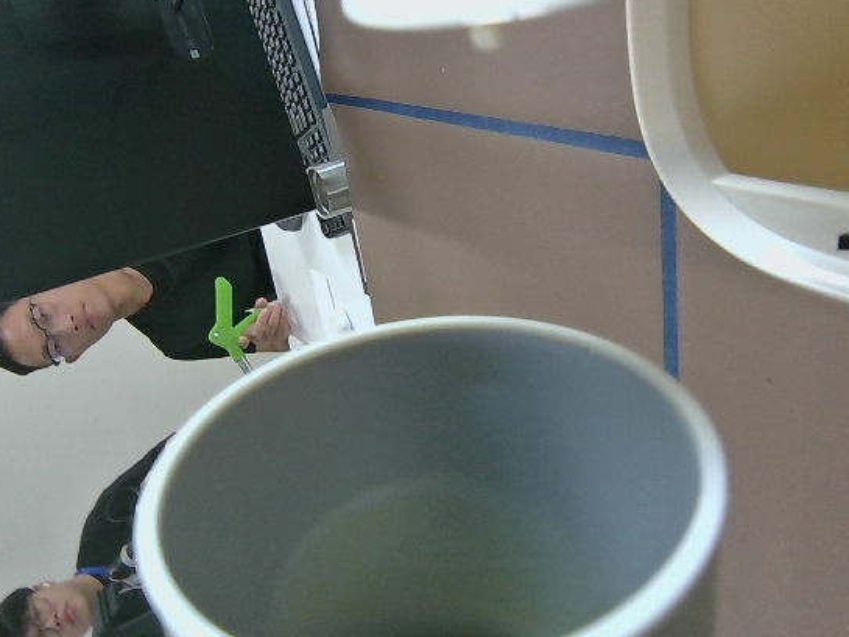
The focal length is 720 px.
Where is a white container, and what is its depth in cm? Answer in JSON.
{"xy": [430, 477], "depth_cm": 14.0}
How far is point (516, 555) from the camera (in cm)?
14.0
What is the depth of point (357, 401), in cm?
13.5
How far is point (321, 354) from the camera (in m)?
0.133
